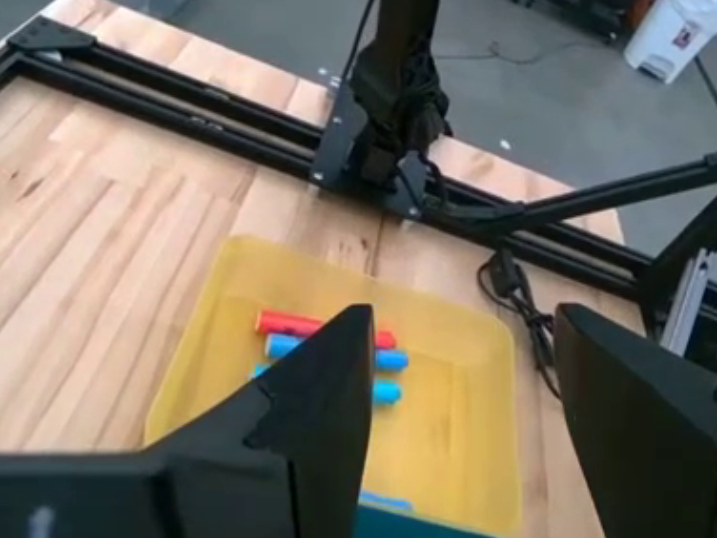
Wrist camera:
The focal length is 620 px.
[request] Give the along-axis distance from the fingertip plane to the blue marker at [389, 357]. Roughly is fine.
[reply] 0.36 metres
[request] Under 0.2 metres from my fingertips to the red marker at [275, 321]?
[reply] No
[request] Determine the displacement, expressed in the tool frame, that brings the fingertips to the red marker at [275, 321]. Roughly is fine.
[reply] Left by 0.12 metres / down by 0.19 metres / forward by 0.35 metres
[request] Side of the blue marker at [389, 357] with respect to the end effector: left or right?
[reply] Left
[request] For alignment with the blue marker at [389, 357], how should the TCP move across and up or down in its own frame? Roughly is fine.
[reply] Left by 0.03 metres / down by 0.23 metres
